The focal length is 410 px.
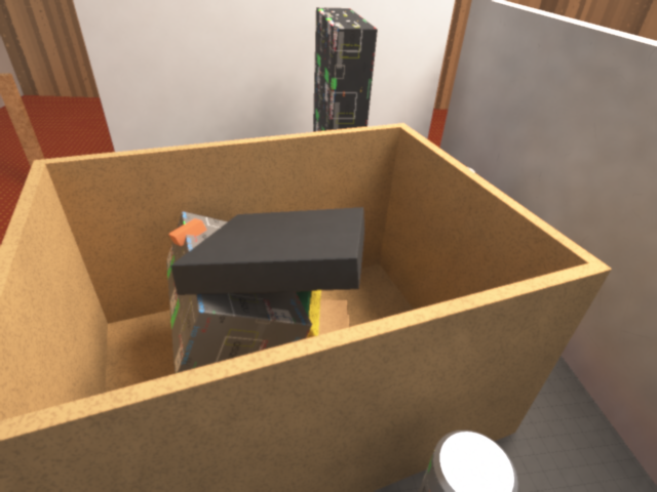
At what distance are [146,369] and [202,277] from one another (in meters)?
0.231

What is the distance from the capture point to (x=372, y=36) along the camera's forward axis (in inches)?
21.21

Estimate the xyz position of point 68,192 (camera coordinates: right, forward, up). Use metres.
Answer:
(-0.257, 0.409, 0.053)

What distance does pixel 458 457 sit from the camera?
0.883ft

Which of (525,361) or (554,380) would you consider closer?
(525,361)

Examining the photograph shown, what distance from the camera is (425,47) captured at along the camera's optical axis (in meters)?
0.813

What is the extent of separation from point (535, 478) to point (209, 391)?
34.6cm

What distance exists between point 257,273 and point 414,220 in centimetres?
27.8

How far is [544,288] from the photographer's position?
27.8 centimetres

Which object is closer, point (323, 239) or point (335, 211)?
point (323, 239)

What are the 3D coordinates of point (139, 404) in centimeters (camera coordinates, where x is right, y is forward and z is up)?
(-9.1, 19.8, -7.6)

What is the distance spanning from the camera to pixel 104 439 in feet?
0.667

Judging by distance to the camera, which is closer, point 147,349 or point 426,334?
point 426,334

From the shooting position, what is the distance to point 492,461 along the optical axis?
10.56 inches

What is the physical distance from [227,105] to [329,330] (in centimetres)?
54.4

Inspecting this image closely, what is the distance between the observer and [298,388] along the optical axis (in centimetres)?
24.0

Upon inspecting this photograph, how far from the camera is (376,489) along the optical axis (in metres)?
0.376
